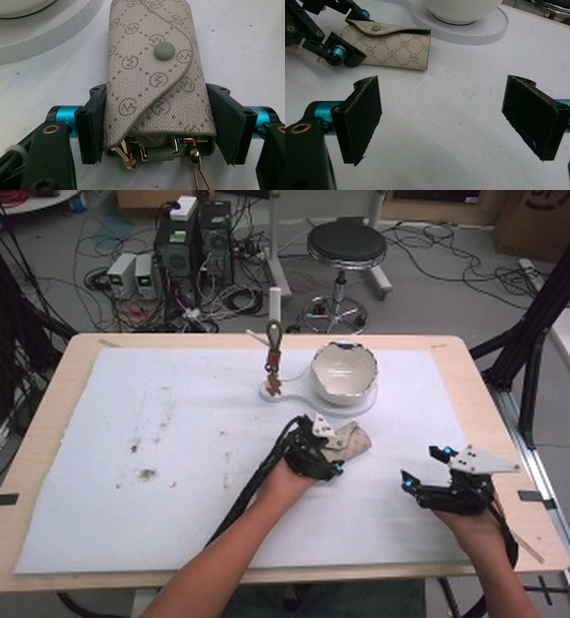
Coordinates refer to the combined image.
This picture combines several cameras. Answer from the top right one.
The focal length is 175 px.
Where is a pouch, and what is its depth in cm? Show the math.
Pixel: (391, 39)
Edge pixels: (382, 65), (387, 23)
Size in pixels = sqrt((387 - 382)^2 + (65 - 23)^2) = 42 px
Real size ≈ 5.1 cm
Distance = focal length * real size / size in pixels = 175 * 5.1 / 42 = 21.2 cm
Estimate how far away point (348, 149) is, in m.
0.07
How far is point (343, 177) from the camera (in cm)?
12.4
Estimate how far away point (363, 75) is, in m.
0.20
